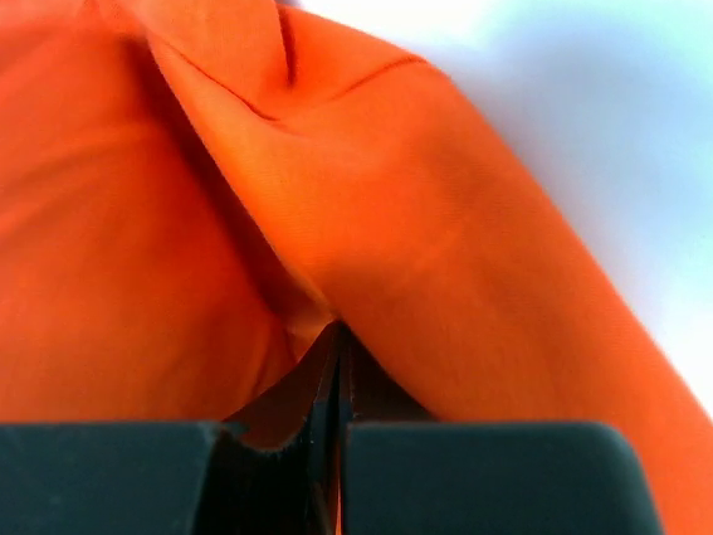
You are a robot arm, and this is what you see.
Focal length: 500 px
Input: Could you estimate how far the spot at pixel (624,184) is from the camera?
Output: 3.6in
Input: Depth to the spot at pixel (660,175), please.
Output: 3.5in
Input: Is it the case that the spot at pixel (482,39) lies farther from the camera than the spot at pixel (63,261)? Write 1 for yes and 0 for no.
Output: 0
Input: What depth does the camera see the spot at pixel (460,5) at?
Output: 3.9in
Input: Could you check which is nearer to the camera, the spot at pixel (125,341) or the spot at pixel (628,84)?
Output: the spot at pixel (628,84)
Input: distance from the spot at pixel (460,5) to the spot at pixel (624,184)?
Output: 1.9in
